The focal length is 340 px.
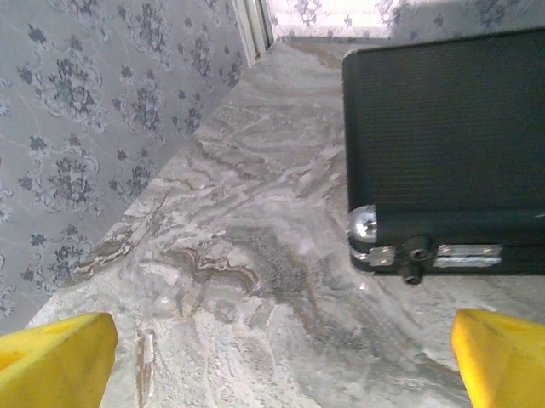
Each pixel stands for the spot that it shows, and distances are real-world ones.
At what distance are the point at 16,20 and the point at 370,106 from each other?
0.910 feet

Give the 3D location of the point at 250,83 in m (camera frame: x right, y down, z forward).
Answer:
(-0.034, -0.157, 0.433)

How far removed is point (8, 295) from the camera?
0.284m

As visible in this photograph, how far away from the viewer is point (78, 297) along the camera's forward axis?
0.269m

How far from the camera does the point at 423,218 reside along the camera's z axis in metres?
0.179

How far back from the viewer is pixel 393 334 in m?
0.205

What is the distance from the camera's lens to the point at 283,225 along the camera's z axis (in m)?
0.275

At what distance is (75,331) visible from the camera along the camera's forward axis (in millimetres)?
78

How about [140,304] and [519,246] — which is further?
[140,304]

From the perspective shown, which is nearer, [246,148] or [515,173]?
[515,173]

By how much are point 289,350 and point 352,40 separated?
1.421 ft

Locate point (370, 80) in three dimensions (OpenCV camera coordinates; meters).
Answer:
(0.076, -0.101, 0.269)

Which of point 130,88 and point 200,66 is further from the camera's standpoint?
point 200,66

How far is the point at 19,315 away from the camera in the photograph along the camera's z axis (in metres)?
0.295

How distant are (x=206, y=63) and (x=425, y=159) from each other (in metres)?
0.355

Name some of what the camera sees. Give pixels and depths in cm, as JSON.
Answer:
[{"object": "black case", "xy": [443, 144], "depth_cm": 20.9}]

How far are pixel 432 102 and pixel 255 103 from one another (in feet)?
0.720

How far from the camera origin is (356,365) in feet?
0.649
